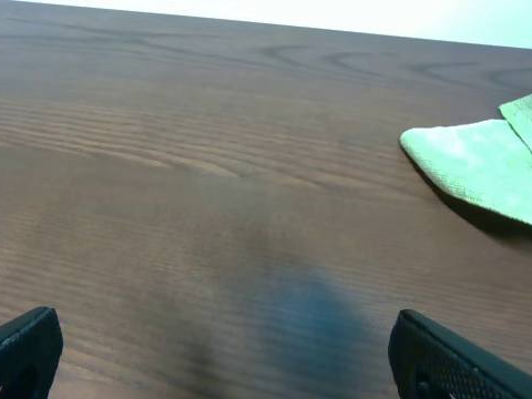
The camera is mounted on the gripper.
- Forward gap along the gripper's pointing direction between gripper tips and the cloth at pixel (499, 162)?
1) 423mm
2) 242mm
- 2
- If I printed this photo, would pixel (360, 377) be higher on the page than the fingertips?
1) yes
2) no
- 2
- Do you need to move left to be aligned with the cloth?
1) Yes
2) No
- 2
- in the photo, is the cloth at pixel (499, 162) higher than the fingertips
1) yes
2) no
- 1
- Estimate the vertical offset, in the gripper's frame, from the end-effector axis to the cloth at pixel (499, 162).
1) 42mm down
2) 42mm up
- 1
